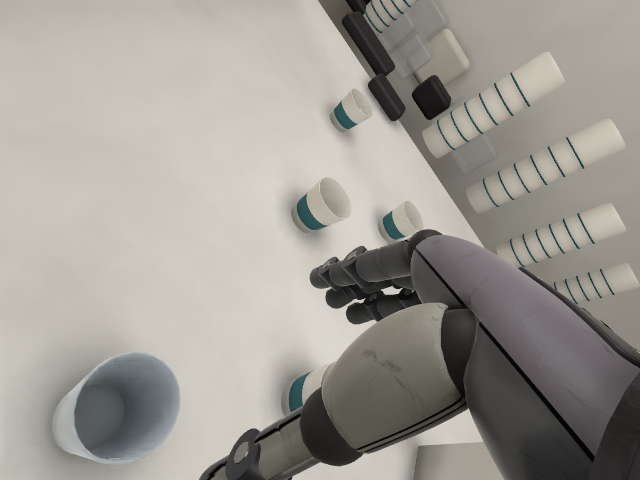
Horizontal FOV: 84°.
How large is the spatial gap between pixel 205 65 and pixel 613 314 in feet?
7.055

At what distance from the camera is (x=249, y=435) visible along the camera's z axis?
10.5 cm

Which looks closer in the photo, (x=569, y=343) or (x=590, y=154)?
(x=569, y=343)

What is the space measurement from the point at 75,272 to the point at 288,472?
310mm

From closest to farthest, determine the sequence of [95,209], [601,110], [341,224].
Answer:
[95,209], [341,224], [601,110]

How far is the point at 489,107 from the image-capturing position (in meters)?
1.133

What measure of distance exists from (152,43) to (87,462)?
19.72 inches

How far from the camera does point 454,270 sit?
9.0 cm

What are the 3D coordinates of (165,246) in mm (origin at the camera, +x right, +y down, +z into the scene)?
(-169, 7, 391)

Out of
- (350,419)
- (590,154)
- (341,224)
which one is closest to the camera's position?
(350,419)

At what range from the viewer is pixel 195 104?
1.680ft

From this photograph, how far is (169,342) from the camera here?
13.90 inches

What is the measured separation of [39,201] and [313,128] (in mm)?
513

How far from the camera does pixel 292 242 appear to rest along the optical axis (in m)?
0.545

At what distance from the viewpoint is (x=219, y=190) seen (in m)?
0.480

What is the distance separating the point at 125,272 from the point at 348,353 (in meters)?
0.328

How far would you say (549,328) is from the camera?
0.210 feet

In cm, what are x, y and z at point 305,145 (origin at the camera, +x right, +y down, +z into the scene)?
(-2.8, -18.0, 68.3)

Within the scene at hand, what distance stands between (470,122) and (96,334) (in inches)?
47.16

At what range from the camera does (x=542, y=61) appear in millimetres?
1039

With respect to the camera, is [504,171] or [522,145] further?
[522,145]

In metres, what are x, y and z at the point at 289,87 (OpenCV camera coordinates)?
(-0.062, -0.310, 0.728)

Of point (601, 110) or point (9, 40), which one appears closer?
point (9, 40)
